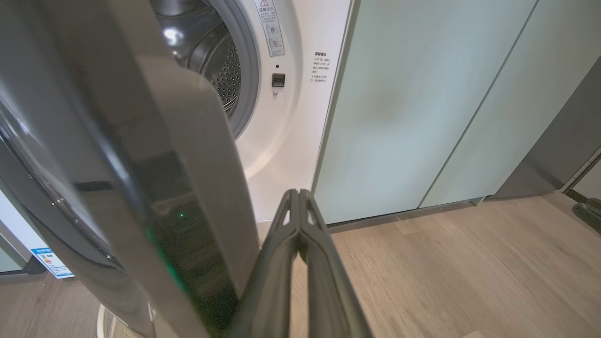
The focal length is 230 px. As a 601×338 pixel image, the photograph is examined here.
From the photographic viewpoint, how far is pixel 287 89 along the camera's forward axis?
398 mm

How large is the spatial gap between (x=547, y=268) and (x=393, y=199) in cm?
62.1

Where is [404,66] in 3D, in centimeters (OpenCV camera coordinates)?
(19.3, -18.4, 42.8)

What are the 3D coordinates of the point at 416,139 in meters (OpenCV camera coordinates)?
(0.286, -0.061, 0.566)

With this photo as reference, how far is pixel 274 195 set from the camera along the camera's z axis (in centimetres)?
52.8

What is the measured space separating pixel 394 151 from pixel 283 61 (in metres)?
0.353

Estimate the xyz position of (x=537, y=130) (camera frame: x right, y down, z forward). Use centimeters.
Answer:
(79.9, -11.5, 73.9)

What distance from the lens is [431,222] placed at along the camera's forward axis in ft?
2.839

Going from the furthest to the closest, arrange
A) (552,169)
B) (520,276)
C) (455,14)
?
1. (552,169)
2. (520,276)
3. (455,14)

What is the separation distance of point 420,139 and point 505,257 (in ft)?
1.958

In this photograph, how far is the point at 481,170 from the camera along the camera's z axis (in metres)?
0.776

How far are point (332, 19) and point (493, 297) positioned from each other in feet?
2.792

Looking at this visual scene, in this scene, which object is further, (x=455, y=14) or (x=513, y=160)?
(x=513, y=160)

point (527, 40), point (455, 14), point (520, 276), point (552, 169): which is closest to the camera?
point (455, 14)

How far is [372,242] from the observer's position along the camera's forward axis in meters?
0.751

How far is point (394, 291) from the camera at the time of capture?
623mm

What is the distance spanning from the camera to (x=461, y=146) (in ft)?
2.138

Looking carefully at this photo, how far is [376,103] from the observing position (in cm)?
46.0

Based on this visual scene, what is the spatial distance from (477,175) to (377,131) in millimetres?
540

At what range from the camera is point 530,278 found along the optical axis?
2.313 ft

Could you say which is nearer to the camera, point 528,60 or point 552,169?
point 528,60

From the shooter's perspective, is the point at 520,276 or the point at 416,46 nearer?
the point at 416,46

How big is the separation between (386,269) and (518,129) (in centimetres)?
60.5
